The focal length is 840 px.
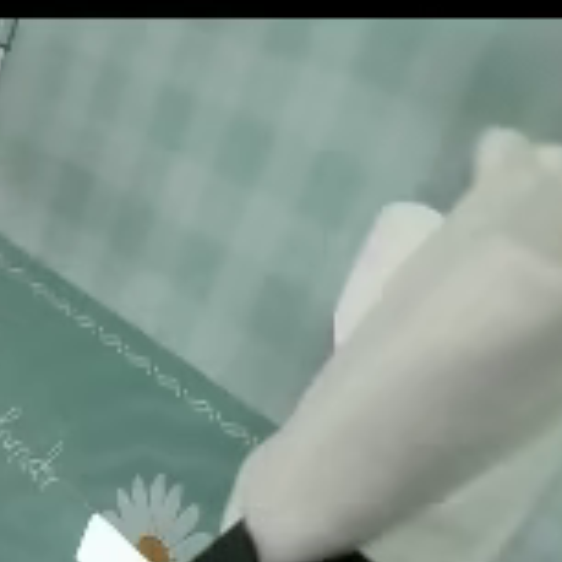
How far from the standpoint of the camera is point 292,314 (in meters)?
0.509

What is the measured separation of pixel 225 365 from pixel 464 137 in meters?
0.204

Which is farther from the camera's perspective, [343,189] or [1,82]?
[1,82]

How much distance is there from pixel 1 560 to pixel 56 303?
0.216 meters

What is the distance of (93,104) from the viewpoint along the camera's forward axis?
0.665m

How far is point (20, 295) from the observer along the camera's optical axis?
2.299 ft

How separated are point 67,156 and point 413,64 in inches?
12.41

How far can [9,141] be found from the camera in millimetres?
739

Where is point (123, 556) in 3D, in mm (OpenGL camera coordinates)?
(-112, -194, -577)

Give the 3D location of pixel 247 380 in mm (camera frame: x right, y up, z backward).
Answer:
(-21, -62, -524)

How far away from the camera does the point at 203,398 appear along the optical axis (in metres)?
0.547

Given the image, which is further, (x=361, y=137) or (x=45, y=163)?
(x=45, y=163)

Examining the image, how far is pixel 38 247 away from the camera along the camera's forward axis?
69.2 centimetres

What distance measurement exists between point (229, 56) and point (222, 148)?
0.060 m

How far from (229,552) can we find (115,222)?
0.495 m

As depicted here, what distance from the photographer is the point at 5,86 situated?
2.465 feet

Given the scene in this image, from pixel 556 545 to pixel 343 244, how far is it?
7.90 inches

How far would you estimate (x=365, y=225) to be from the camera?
1.583ft

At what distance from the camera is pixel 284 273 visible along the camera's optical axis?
0.517 metres

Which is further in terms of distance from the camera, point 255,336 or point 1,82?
point 1,82

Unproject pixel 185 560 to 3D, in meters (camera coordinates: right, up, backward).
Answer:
(-0.063, -0.183, -0.537)
